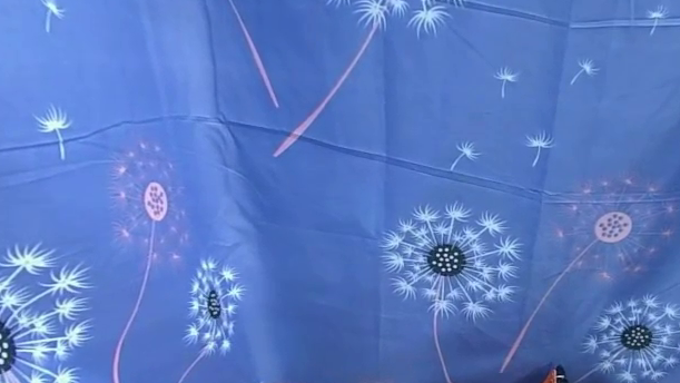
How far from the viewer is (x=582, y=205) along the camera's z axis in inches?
22.08

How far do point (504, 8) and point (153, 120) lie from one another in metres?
0.388

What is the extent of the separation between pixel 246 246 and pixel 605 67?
1.697ft

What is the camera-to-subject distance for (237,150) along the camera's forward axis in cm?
70.5

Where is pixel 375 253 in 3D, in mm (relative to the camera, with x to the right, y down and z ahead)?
(44, 89, 681)

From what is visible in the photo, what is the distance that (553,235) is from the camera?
0.581 metres

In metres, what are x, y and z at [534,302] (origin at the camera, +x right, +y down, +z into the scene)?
(0.244, 0.154, 0.616)

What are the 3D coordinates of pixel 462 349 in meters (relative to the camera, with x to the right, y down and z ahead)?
(0.163, 0.240, 0.674)

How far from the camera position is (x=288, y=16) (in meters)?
0.628

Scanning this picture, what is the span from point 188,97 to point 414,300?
38.0 cm

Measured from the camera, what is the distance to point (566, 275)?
588 mm

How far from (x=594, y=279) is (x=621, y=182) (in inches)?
5.46

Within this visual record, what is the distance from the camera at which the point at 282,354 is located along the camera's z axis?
2.687 ft

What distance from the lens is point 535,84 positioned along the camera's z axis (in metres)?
0.555

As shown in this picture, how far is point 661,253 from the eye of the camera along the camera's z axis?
1.804ft

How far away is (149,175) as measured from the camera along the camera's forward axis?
594mm
